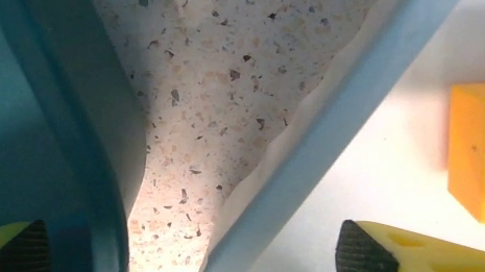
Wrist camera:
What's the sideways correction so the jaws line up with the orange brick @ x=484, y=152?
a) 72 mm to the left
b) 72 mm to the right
b) 72 mm to the right
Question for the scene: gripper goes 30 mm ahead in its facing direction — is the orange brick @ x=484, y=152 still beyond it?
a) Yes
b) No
b) No
